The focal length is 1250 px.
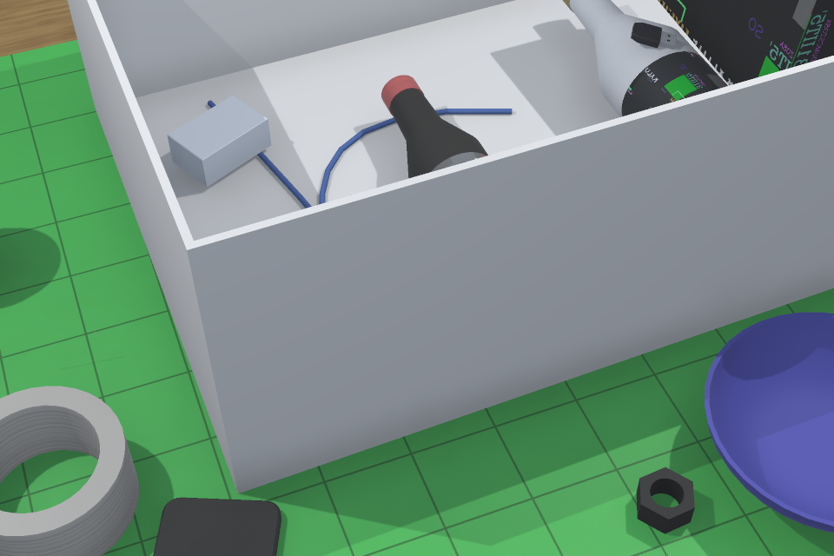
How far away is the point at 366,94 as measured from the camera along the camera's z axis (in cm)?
102.8

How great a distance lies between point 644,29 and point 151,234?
0.399 meters

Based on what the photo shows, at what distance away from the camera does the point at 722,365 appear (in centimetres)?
79.4

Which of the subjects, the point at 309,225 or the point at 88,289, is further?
the point at 88,289

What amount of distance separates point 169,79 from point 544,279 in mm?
430

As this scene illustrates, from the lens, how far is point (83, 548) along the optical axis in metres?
0.731

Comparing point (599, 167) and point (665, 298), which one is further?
point (665, 298)

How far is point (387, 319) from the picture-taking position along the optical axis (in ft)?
2.334

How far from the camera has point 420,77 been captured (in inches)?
41.01

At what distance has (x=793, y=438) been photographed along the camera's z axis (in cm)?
79.5

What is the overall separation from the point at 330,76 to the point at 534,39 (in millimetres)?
180

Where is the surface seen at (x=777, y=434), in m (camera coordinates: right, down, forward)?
(0.230, 0.100, 0.797)

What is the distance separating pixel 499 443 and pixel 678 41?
1.170ft

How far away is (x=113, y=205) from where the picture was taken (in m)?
0.947

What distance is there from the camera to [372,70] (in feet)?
3.439

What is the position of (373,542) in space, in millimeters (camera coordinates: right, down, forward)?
(-26, 159, 752)

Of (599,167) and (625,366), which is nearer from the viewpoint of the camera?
(599,167)

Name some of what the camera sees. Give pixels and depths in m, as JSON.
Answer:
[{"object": "USB stick", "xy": [652, 36], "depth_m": 0.939}]
